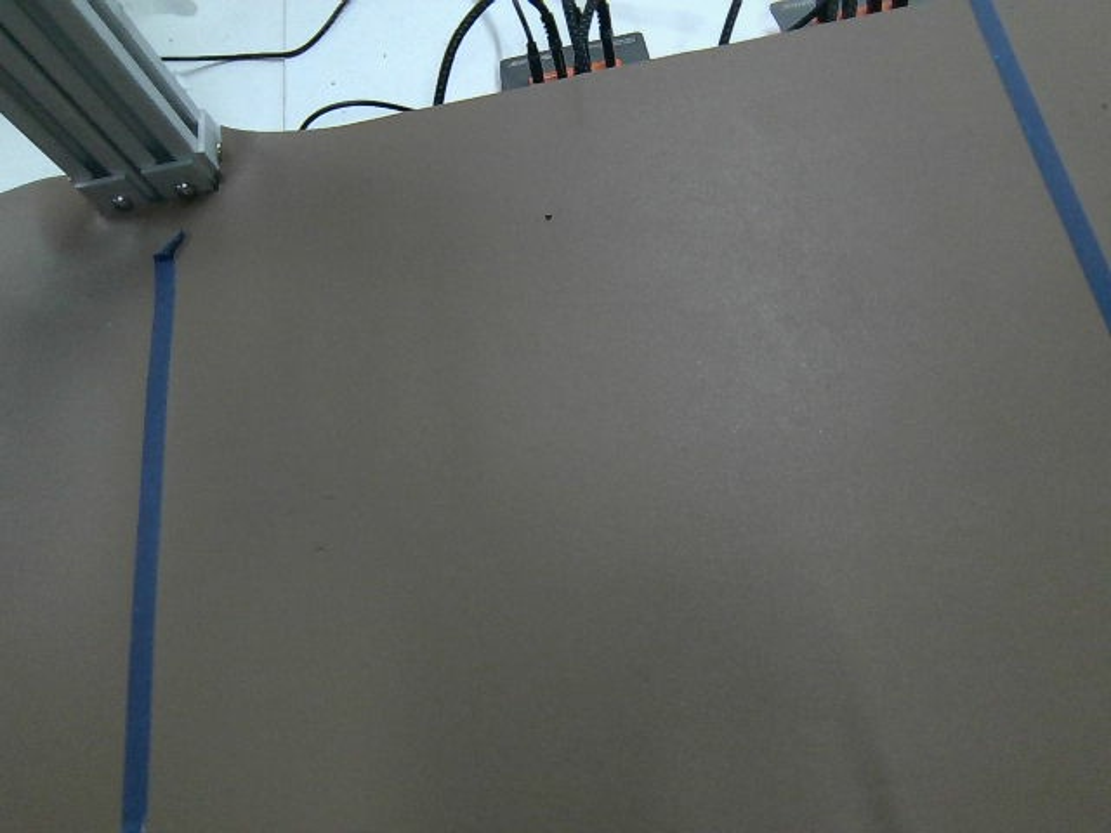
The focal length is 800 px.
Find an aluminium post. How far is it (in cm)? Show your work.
Position in the image: (124, 124)
Edge pixels: (40, 150), (157, 55)
Size in pixels = sqrt((157 - 40)^2 + (150 - 55)^2) = 151 px
Real size ≈ 6.9 cm
Depth = focal length * real size / size in pixels = 800 * 6.9 / 151 = 36.6 cm
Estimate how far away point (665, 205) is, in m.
0.36
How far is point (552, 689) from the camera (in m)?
0.29
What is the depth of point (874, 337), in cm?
32.4
